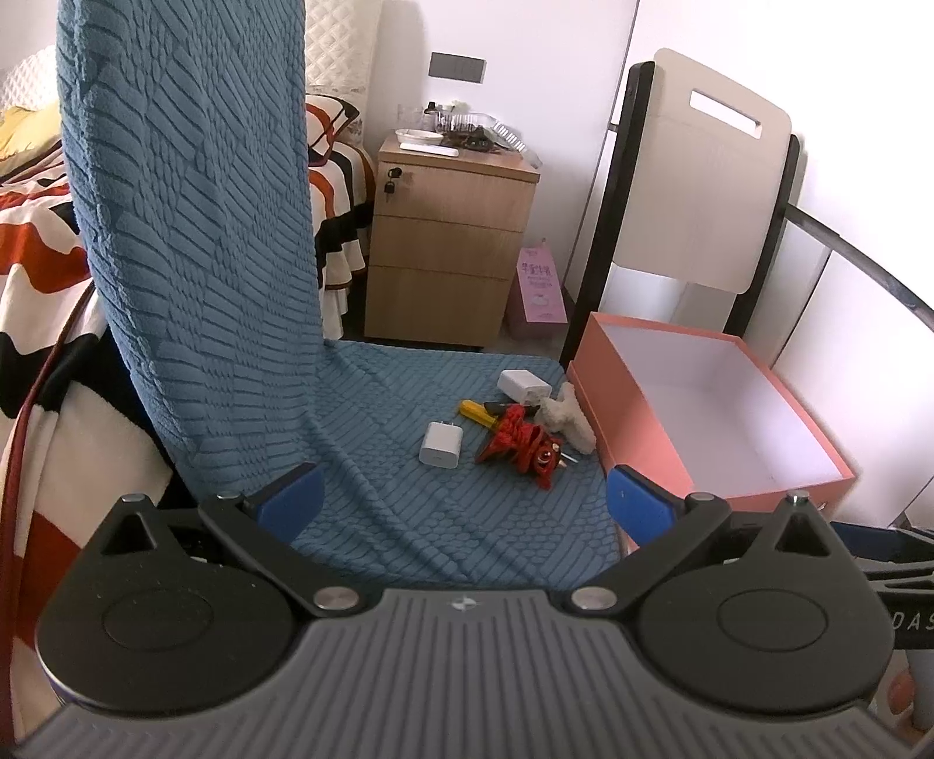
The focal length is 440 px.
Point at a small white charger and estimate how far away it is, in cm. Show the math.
Position in the image: (439, 444)
Endpoints: (436, 467), (445, 423)
Size in pixels = √((445 - 436)² + (467 - 423)²) = 45 px
Actual size ≈ 5.2 cm
Depth = focal length · actual size / size in pixels = 440 · 5.2 / 45 = 50.8 cm
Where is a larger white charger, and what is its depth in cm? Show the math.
Position in the image: (523, 387)
Endpoints: (501, 372), (541, 399)
Size in pixels = √((541 - 501)² + (399 - 372)²) = 48 px
Actual size ≈ 6.5 cm
Depth = focal length · actual size / size in pixels = 440 · 6.5 / 48 = 59.6 cm
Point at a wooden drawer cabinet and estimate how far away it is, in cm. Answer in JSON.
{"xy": [445, 258], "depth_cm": 115.6}
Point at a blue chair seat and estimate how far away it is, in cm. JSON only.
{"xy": [410, 495], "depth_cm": 44.9}
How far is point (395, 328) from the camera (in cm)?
127.8
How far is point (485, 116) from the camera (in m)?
1.266
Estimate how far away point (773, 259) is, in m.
0.616
